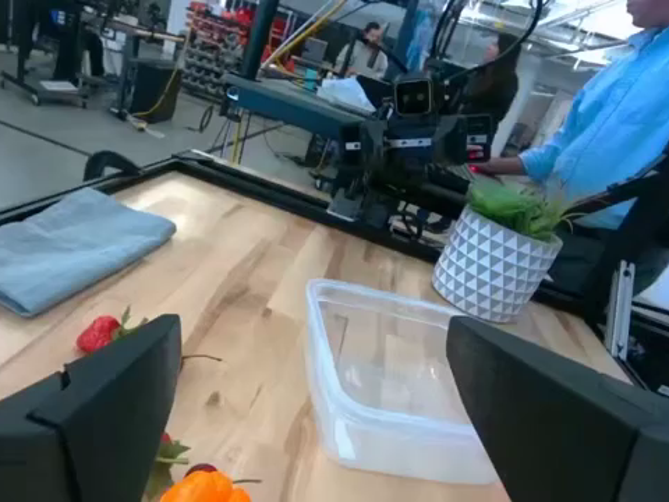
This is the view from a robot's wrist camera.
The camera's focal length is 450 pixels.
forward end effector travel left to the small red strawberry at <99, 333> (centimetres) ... 18.6
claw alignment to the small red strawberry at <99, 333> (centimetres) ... left: 13.7 / down: 10.7
